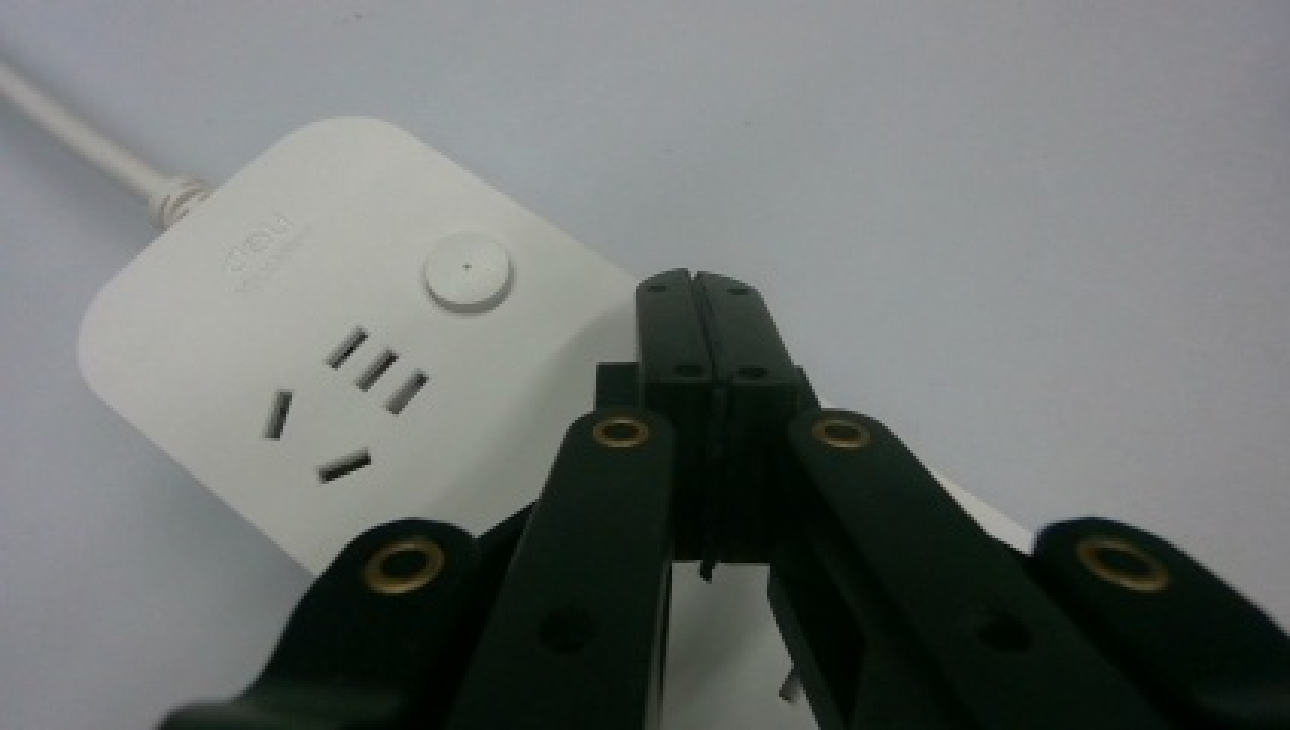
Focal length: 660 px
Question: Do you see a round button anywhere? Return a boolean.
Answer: true

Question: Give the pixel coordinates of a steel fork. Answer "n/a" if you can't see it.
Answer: n/a

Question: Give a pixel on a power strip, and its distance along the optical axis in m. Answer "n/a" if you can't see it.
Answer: column 287, row 378, 0.104 metres

